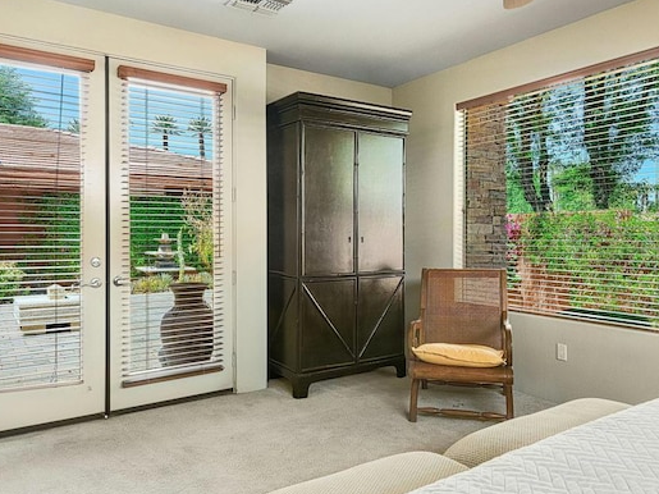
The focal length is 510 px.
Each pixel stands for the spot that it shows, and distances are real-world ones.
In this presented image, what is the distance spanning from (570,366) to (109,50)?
151 inches

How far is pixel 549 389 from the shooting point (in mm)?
3735

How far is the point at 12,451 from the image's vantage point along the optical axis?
112 inches

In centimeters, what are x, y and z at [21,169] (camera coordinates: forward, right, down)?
(310, -189, -47)

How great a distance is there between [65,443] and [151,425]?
0.49m

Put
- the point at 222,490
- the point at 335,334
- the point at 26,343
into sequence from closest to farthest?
the point at 222,490 < the point at 26,343 < the point at 335,334

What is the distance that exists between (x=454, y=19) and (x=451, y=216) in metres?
1.65

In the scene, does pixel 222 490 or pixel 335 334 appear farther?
pixel 335 334

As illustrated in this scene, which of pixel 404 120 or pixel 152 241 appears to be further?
pixel 404 120

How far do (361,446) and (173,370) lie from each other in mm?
1510

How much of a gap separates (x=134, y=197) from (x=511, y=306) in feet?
9.71

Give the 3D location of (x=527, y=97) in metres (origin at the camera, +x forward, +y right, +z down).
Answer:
(3.92, 1.54, -1.16)

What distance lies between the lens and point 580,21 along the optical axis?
3480 mm

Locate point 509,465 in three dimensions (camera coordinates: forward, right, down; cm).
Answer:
(114, 40, 49)

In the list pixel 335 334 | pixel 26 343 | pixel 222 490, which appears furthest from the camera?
pixel 335 334

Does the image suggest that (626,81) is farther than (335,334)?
No

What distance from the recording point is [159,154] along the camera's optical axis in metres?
3.58

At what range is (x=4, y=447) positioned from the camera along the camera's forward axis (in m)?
2.90

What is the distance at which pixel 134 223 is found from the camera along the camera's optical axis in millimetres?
3496

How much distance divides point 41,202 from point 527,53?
3.57 metres

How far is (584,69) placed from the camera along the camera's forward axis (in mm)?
3496

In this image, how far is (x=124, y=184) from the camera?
11.3 feet

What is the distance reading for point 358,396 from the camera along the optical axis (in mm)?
3884
